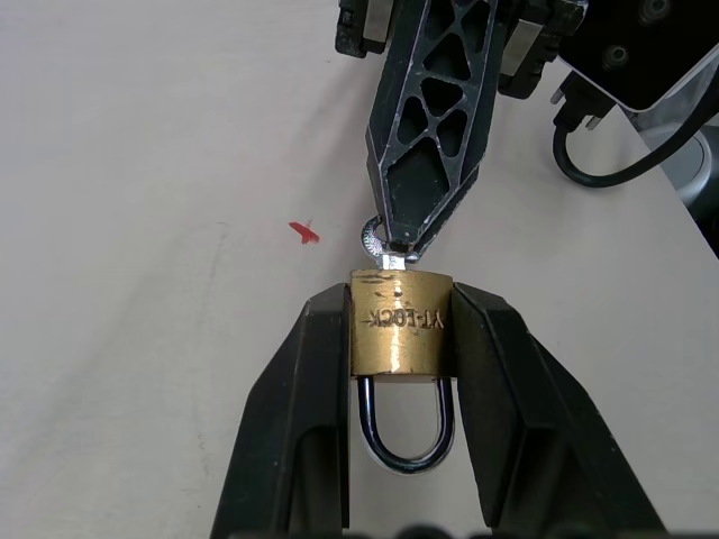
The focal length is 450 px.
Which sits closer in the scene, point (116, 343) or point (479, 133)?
point (479, 133)

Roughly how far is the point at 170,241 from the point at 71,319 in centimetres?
4.9

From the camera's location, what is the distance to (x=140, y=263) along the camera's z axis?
7.32 inches

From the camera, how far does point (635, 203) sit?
19.4 cm

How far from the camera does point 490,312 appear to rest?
0.257 feet

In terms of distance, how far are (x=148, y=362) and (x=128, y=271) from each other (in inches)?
1.69

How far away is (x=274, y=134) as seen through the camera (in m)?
0.22

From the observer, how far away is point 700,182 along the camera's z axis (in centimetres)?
31.3

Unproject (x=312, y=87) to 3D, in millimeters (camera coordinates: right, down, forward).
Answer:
(-25, -98, 235)

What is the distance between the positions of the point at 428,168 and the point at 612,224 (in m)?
0.13

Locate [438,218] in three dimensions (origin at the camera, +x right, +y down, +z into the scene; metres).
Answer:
(0.018, -0.012, 0.099)

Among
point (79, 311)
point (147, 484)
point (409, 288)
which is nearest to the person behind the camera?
point (409, 288)

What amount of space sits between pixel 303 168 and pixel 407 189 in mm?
120

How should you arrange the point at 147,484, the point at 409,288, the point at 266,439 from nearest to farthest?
1. the point at 266,439
2. the point at 409,288
3. the point at 147,484

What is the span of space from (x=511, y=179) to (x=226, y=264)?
0.434ft

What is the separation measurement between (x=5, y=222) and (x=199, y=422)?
13.5cm

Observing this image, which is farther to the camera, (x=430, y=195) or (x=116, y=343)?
(x=116, y=343)

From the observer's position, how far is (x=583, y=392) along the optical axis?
6.5 cm

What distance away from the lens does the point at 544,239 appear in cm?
18.7

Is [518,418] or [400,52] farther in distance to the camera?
[400,52]

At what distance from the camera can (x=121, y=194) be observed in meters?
0.20

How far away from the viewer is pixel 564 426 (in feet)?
0.20

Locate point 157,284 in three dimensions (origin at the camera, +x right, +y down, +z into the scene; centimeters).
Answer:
(-8.3, 0.6, 18.1)
